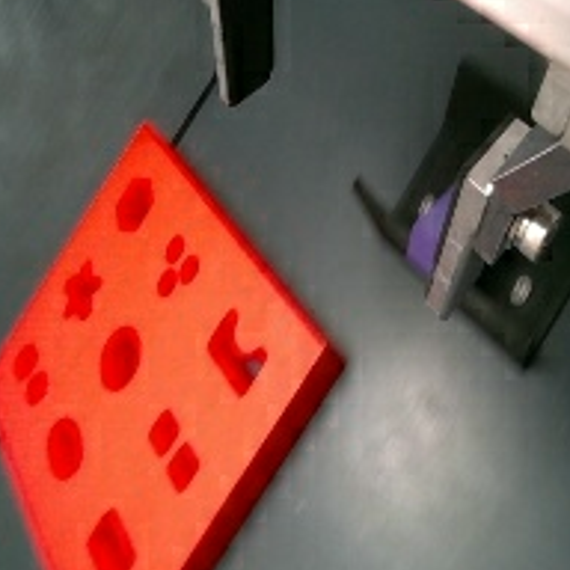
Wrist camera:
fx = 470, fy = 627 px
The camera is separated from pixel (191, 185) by 368 mm.
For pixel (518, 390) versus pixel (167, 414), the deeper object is pixel (167, 414).
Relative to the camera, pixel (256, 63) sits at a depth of 173 mm.
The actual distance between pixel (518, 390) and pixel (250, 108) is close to 281 mm.
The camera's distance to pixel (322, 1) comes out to 413 mm.
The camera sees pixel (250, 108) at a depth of 422 mm.
